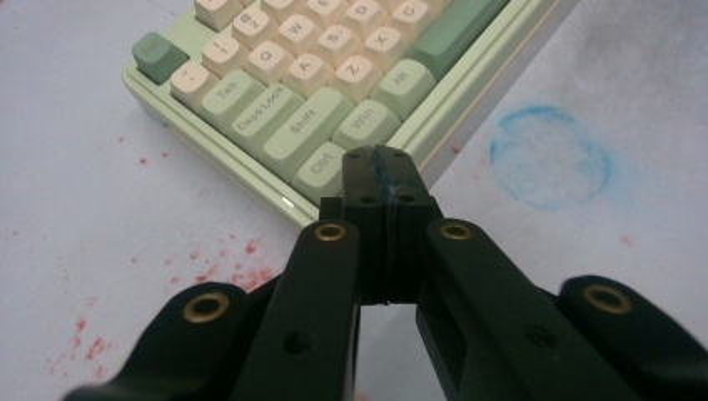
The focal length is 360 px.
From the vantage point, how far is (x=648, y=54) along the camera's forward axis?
0.16 metres

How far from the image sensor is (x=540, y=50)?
0.17m

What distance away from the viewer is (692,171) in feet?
0.44

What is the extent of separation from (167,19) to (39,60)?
91 millimetres

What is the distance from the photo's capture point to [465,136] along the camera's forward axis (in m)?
0.16

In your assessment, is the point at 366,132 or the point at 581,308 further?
the point at 366,132

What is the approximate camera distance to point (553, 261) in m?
0.13

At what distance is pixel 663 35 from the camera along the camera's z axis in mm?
160

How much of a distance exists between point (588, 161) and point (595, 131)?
0.049 feet

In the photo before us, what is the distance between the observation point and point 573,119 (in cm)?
15.2

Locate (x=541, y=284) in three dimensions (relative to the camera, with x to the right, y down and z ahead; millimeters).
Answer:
(66, 29, 128)

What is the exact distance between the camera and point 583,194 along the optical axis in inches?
5.44

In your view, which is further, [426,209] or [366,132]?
[366,132]

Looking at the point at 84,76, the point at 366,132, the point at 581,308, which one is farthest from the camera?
the point at 84,76

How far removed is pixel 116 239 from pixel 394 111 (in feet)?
0.46

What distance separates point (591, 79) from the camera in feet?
0.52

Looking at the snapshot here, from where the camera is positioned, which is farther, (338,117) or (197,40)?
(197,40)

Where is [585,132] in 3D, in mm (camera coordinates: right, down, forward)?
(95, -29, 149)

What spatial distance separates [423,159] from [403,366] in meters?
0.08

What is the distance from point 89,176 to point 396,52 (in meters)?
0.17

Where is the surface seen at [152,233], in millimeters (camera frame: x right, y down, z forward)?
(-93, 14, 165)

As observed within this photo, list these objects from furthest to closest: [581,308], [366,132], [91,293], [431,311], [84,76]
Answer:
[84,76] > [91,293] > [366,132] > [431,311] > [581,308]
